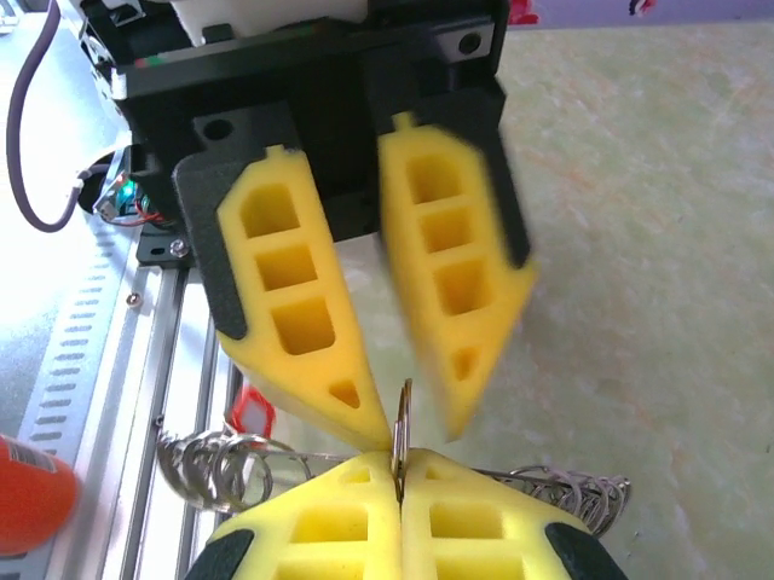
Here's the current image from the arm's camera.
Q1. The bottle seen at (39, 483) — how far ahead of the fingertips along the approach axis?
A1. 4.2 inches

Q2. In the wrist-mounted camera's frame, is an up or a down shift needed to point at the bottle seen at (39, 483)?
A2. down

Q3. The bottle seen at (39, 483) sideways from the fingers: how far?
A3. left by 7.2 inches

